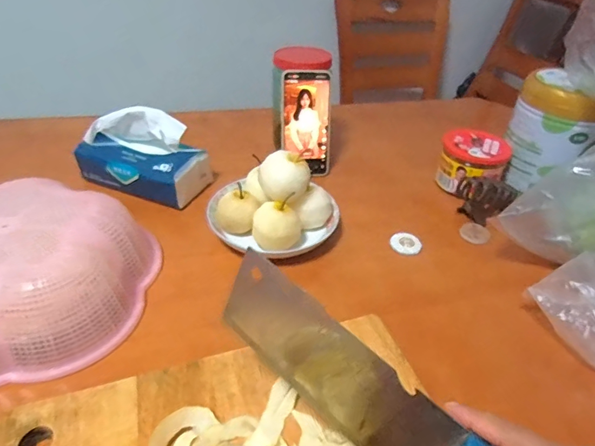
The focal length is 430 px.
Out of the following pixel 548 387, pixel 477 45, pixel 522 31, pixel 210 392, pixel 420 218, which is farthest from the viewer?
pixel 477 45

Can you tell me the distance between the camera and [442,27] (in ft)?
4.69

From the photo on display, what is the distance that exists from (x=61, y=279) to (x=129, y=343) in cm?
9.5

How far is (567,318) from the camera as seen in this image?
16.94 inches

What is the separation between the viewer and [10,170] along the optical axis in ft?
2.25

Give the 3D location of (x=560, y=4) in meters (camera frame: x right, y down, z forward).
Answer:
(0.775, -0.645, 1.243)

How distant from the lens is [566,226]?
49.8cm

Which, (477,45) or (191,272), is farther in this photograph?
(477,45)

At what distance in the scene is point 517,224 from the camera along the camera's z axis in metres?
0.51

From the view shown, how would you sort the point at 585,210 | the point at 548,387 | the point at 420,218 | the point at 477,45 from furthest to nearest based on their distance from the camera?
the point at 477,45 → the point at 420,218 → the point at 585,210 → the point at 548,387

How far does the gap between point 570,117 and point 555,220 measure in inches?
7.62

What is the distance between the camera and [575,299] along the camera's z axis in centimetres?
44.2

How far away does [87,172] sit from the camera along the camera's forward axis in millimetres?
641

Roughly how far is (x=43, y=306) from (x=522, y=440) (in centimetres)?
38.4

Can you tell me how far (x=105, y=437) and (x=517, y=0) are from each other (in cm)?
164.3

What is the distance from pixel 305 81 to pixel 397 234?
267mm

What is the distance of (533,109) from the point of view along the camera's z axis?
24.30 inches

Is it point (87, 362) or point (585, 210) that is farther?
point (585, 210)

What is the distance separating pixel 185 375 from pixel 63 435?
0.10 metres

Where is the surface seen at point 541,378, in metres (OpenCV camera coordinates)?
(0.245, 0.155, 0.432)

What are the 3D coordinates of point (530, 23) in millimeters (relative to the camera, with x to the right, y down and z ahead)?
(742, -636, 1349)

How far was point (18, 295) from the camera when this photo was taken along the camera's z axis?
37.8cm

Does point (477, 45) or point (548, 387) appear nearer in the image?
point (548, 387)
